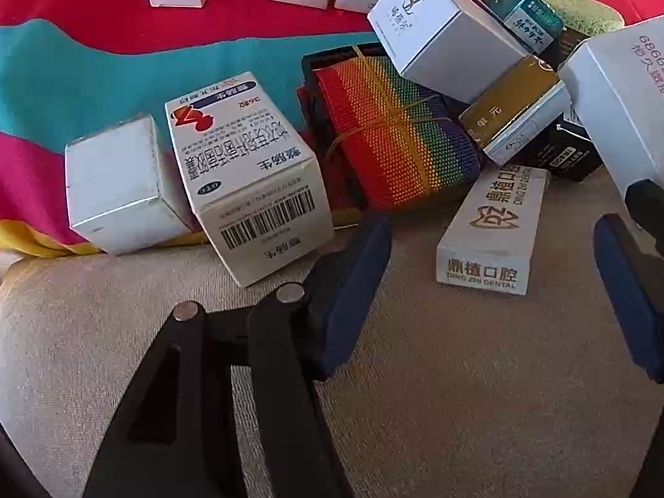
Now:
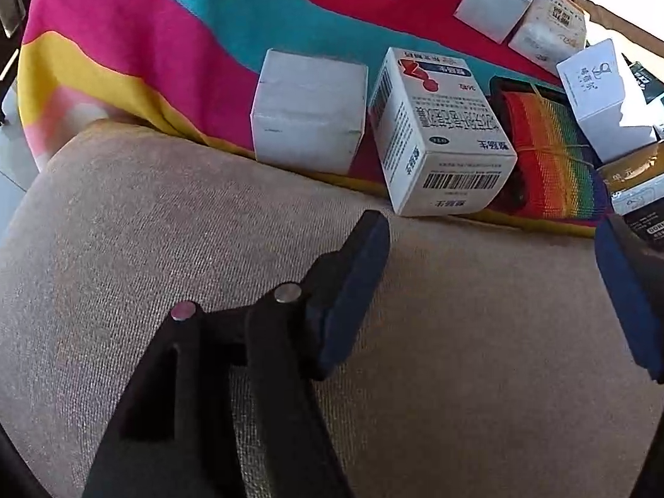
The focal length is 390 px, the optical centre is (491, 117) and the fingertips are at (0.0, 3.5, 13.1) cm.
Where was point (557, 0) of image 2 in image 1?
out of view
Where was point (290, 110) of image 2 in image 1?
[96, 205]
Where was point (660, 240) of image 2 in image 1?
[570, 170]
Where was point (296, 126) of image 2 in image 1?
[108, 218]
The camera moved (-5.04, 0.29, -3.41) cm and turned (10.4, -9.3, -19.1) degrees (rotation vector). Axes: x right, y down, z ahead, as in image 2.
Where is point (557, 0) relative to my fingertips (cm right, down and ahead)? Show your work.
Match in image 1: out of view, so can't triangulate
Depth by eye ~ 29.3 cm
Right of the camera ~ 5.2 cm
Down from the camera ~ -9.2 cm
Offset = (right, down, depth) - fingertips = (5.2, -9.2, 29.3) - (0.0, 3.5, 13.1) = (5.2, -12.7, 16.2) cm
Would closing now pinch that exact spot? no
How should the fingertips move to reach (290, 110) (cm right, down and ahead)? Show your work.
Match in image 1: (96, 205)
Lens distortion: too large to triangulate
Depth by eye ~ 13.0 cm
Right of the camera ~ -7.4 cm
Down from the camera ~ -0.2 cm
Offset = (right, down, depth) - fingertips = (-7.4, -0.2, 13.0) - (0.0, 3.5, 13.1) = (-7.4, -3.7, -0.1) cm
Would closing now pinch that exact spot? no
